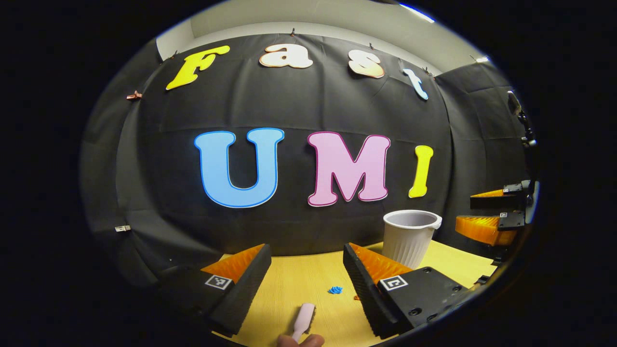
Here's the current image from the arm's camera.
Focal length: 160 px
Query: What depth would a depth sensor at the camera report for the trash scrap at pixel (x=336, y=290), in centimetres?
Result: 36.0 cm.
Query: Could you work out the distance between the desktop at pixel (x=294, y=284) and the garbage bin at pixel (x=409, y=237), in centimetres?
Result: 41.8 cm.
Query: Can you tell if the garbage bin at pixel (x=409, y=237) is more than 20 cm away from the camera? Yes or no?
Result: Yes.
